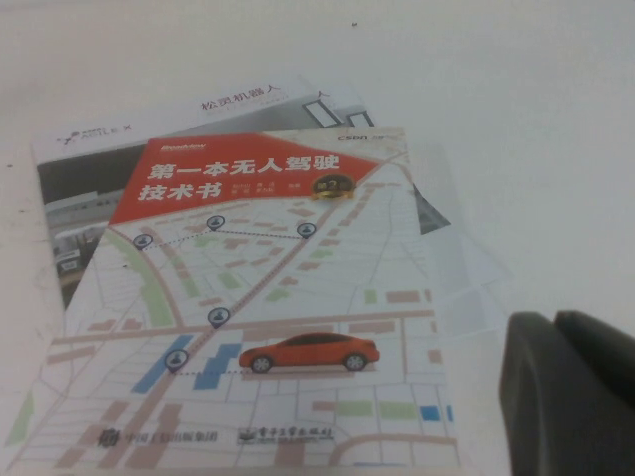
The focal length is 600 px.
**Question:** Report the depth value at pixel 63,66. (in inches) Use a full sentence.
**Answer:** Judging by eye, pixel 63,66 is 22.9 in from the camera.

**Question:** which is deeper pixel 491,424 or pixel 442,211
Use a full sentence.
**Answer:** Of pixel 491,424 and pixel 442,211, the more remote from the camera is pixel 442,211.

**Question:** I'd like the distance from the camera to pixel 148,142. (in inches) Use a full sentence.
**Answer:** Measured from the camera, pixel 148,142 is 16.4 in away.

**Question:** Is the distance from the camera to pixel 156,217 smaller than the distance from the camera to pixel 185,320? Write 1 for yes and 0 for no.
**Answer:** 0

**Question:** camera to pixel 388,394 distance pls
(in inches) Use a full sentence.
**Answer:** In this image, the depth of pixel 388,394 is roughly 9.5 in.

